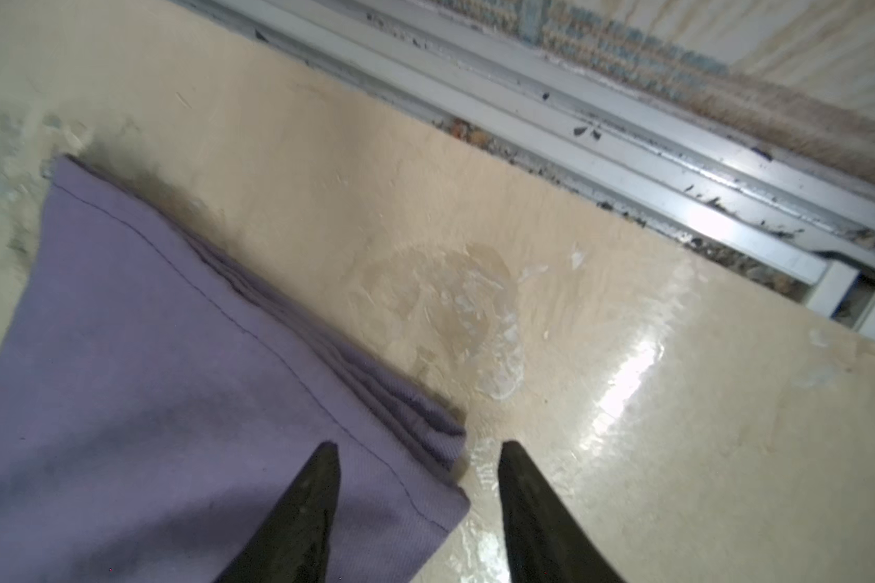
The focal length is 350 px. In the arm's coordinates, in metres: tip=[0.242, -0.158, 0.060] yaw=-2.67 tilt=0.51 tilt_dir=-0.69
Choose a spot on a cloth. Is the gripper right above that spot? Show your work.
Cloth: at (114, 363)
Where the gripper would land: (447, 401)
Error right in the image: about -0.162 m
Error up in the image: about 0.006 m
Image right, in the arm's axes = (cos(yaw), sin(yaw)) = (cos(-2.67), sin(-2.67)) = (-0.891, -0.454)
Image up, in the arm's axes = (-sin(yaw), cos(yaw)) = (0.454, -0.891)
Move = error right * image right + error up * image up = -0.162 * (-0.891, -0.454) + 0.006 * (0.454, -0.891) = (0.147, 0.068) m
Target = tip + move = (0.242, -0.158) + (0.147, 0.068) = (0.389, -0.090) m
Length of the move = sqrt(0.147^2 + 0.068^2) = 0.162 m
Lined up (within 0.02 m)? 0.162 >= 0.02, so no
